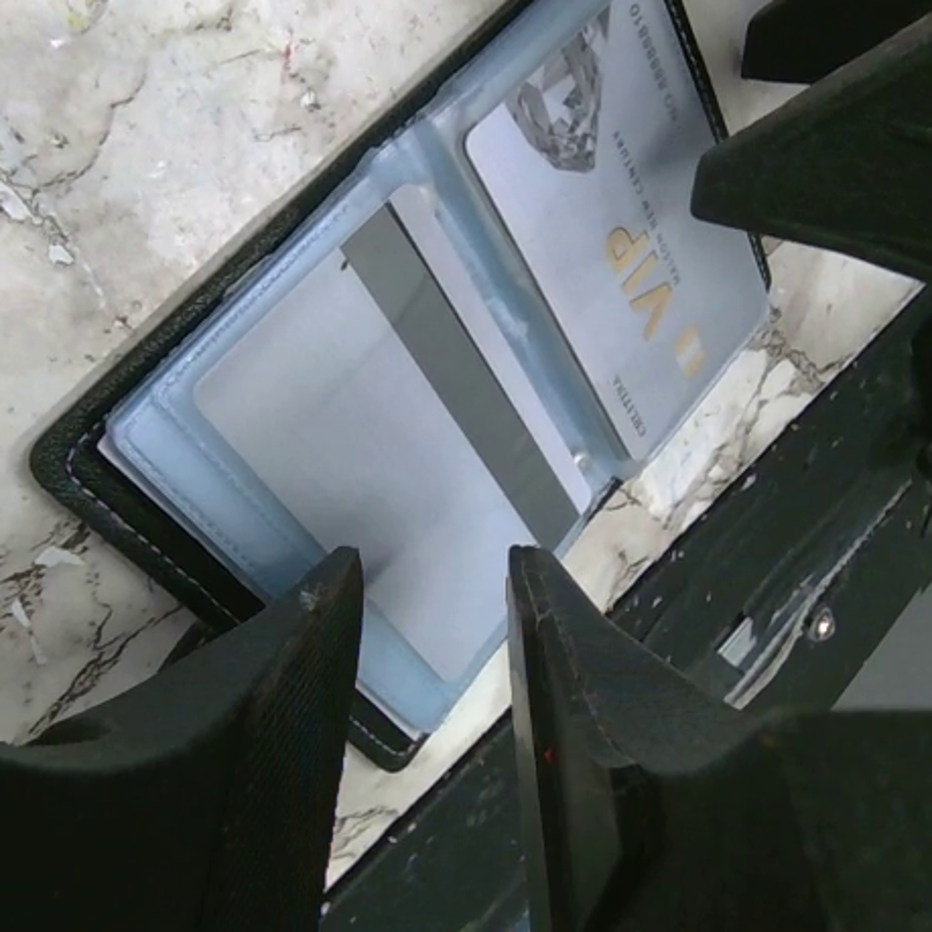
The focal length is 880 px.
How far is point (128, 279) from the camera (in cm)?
13.2
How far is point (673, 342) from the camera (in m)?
0.200
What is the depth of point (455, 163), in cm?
15.3
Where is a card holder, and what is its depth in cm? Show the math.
Pixel: (441, 354)
Opposite edges: (207, 619), (689, 40)
Span in pixels = √((689 - 207)² + (619 - 40)²) = 753 px
Real span ≈ 14.7 cm
Depth = focal length × real span / span in pixels = 880 × 14.7 / 753 = 17.2 cm
